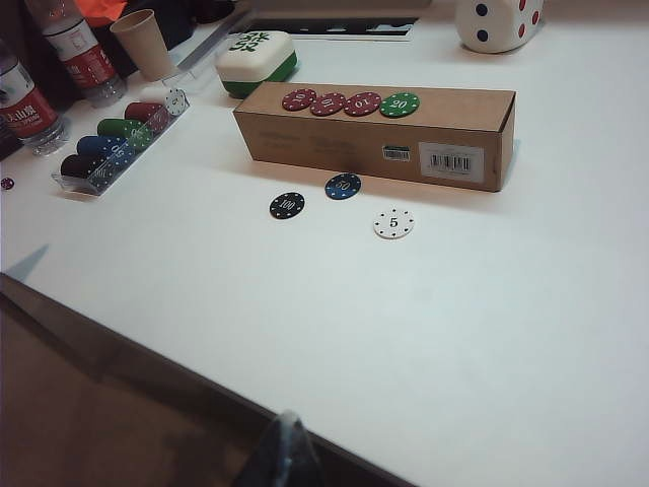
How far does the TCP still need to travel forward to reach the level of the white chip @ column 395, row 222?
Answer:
32.0 cm
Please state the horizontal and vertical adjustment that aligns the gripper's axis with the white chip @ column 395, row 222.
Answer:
Right 6.4 cm, then down 13.0 cm
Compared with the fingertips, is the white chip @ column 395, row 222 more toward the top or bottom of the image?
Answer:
Top
